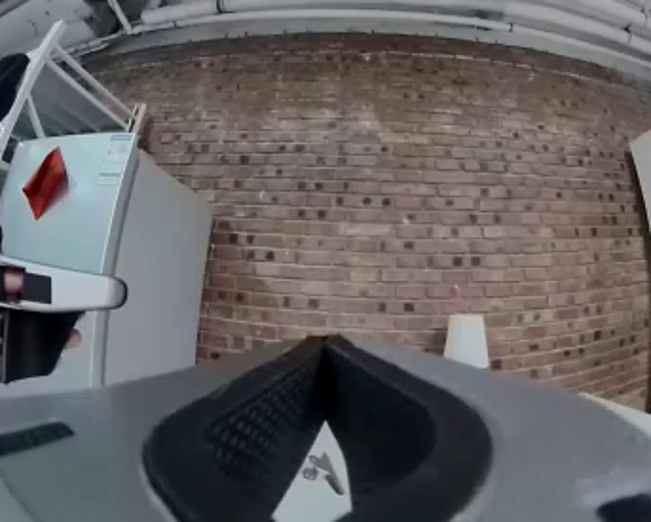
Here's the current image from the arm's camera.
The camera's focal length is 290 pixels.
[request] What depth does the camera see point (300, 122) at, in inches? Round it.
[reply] 47 in
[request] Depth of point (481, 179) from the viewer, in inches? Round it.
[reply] 44 in
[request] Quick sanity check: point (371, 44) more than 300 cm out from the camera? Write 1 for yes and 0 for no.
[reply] 0
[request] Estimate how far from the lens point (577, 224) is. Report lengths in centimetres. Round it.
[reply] 106 cm
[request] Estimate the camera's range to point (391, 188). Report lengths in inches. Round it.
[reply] 45 in
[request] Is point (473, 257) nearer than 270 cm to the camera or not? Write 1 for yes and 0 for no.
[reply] 1
